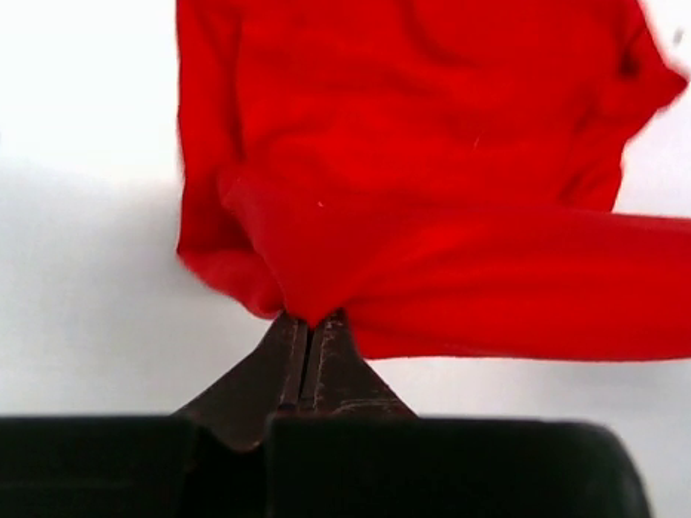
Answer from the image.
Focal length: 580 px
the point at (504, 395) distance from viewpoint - 39.9 cm.
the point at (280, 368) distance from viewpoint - 9.9 cm.
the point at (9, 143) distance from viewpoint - 28.9 cm.
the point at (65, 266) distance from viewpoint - 30.9 cm.
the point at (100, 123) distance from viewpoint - 29.8 cm.
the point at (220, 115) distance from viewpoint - 31.2 cm.
